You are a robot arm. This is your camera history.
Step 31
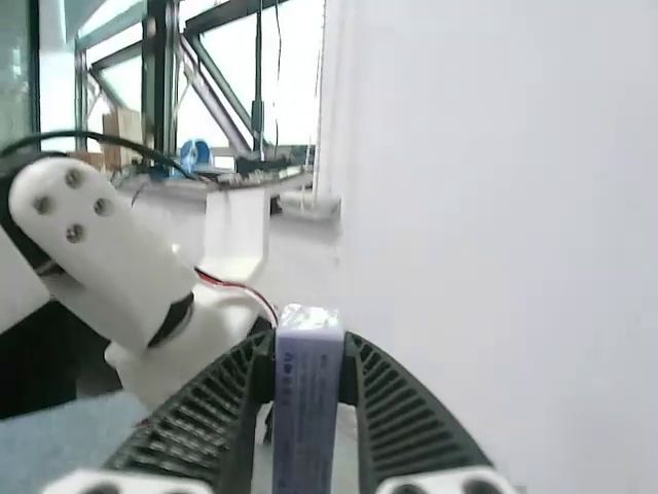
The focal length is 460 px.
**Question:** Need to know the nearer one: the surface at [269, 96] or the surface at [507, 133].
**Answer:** The surface at [507, 133]

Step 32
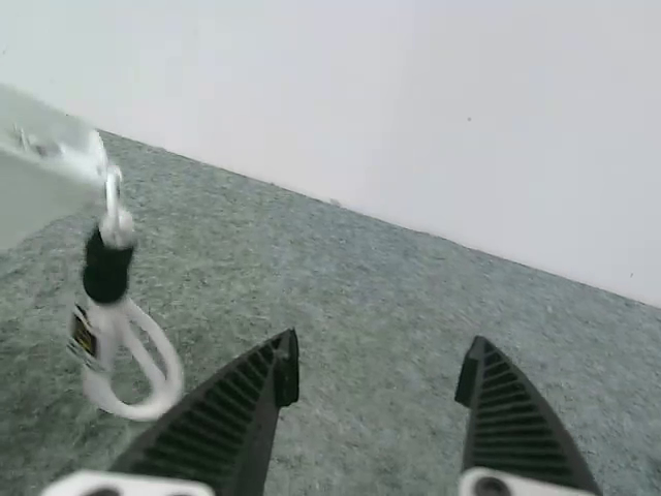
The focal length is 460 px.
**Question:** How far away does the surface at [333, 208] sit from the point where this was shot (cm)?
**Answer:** ~45.9cm

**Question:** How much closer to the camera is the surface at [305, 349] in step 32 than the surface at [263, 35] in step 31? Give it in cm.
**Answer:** 72.3cm

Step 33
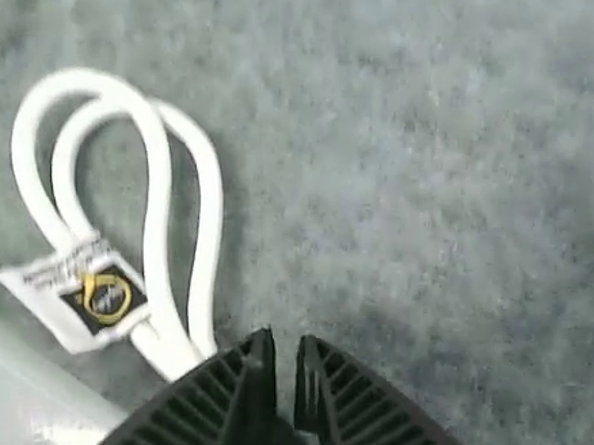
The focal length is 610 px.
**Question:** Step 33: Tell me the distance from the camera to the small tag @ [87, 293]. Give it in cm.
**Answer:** ~15.3cm

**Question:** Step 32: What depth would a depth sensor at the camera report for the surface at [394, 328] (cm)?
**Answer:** ~35.3cm

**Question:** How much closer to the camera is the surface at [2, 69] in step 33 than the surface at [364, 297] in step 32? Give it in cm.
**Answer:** 19.6cm

